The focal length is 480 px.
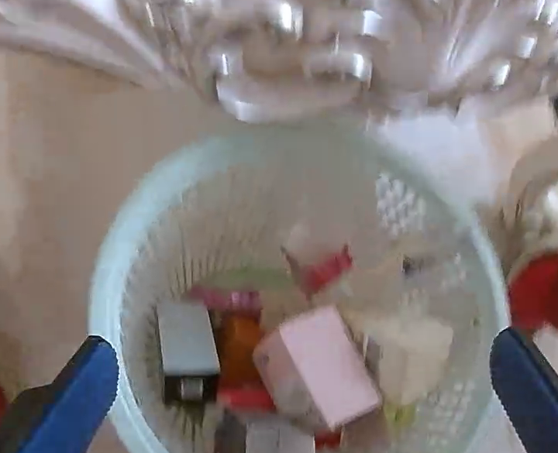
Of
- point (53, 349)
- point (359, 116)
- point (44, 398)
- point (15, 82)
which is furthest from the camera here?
point (15, 82)

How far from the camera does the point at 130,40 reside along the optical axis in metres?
0.165

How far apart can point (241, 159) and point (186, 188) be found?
0.038 meters

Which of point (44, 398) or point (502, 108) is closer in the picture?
point (44, 398)

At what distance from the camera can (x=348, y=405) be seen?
281 millimetres

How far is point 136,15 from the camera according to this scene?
15.5 centimetres

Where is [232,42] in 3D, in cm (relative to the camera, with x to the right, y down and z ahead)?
(-1.8, -7.1, 17.4)

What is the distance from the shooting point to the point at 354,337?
306 mm

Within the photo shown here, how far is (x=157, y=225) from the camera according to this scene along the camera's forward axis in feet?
0.854

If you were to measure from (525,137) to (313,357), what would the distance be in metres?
0.597

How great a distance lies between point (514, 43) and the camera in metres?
0.198

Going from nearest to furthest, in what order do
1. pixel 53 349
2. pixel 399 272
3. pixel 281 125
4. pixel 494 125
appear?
pixel 281 125, pixel 399 272, pixel 53 349, pixel 494 125

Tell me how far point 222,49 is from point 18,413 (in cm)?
14.8

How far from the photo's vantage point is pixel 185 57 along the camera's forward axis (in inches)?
7.01

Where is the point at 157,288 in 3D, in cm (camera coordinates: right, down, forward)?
(-7.4, 3.8, 28.2)

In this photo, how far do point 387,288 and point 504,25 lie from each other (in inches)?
7.29

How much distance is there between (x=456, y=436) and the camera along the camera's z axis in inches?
10.11

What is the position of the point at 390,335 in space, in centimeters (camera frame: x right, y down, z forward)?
(6.9, 6.9, 28.9)

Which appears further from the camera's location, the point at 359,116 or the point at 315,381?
the point at 315,381

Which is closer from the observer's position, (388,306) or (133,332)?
(133,332)

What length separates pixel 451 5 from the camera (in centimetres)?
16.2

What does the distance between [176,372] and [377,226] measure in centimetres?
16.9

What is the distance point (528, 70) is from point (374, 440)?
0.251 metres
